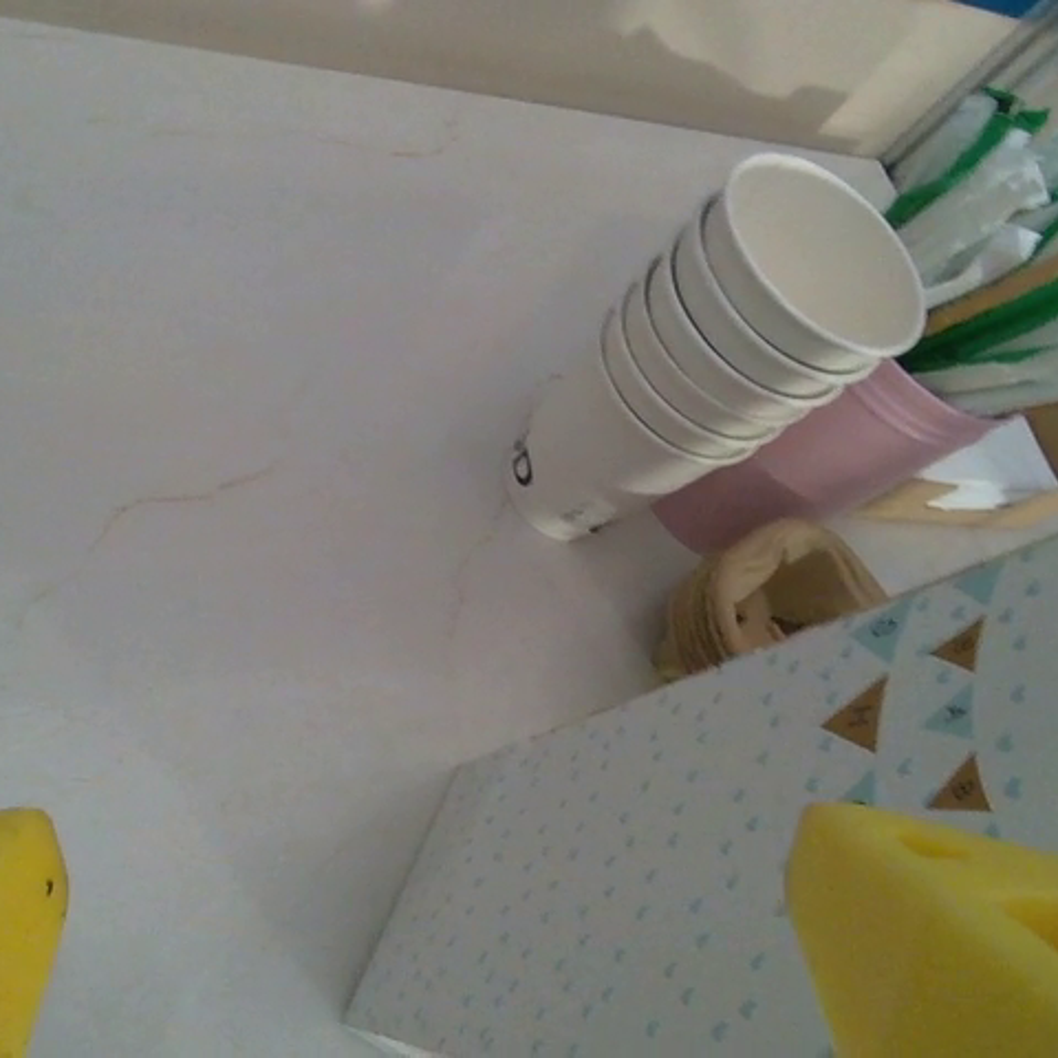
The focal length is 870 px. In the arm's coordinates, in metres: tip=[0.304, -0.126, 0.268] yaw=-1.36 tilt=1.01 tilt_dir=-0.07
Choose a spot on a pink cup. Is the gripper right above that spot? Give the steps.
Pink cup: pixel (887, 428)
Spot straight below the gripper: (137, 959)
Offset right in the image: about 0.272 m
Offset up in the image: about 0.202 m
Image right, in the arm's axes = (cos(yaw), sin(yaw)) = (cos(-1.36), sin(-1.36)) = (0.209, -0.978)
Image up, in the arm's axes = (-sin(yaw), cos(yaw)) = (0.978, 0.209)
Move = offset right * image right + offset up * image up = 0.272 * (0.209, -0.978) + 0.202 * (0.978, 0.209) = (0.254, -0.224) m
Goal = tip + move = (0.304, -0.126) + (0.254, -0.224) = (0.558, -0.350) m
Length of the move = sqrt(0.254^2 + (-0.224)^2) = 0.339 m
Lined up (within 0.02 m)? 0.339 >= 0.02, so no
